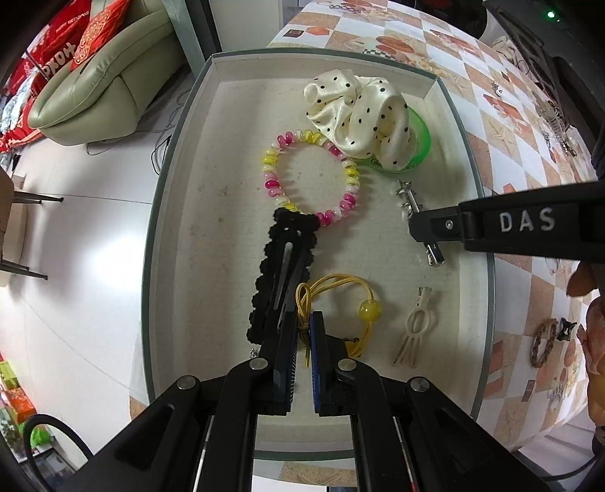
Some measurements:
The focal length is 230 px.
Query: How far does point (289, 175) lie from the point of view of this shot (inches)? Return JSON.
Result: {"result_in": 5.9}
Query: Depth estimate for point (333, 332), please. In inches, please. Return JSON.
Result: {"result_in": 5.4}
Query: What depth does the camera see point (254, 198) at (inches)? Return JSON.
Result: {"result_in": 5.9}
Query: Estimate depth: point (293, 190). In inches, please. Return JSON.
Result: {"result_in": 5.9}
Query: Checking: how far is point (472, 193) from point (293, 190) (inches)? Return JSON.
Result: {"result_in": 5.1}
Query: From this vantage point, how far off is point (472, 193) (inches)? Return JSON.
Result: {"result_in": 5.2}
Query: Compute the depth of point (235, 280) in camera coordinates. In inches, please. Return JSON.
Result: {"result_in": 5.5}
